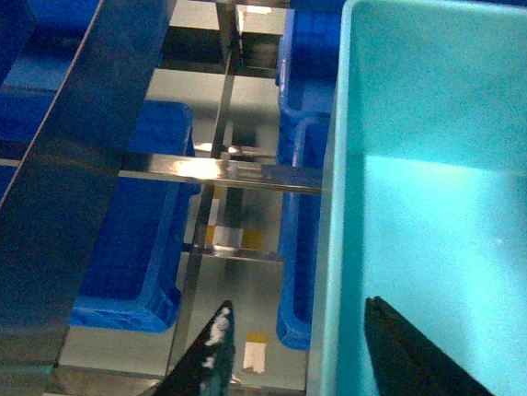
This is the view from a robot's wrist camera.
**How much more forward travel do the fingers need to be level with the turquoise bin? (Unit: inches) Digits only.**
5.2

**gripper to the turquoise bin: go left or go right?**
right

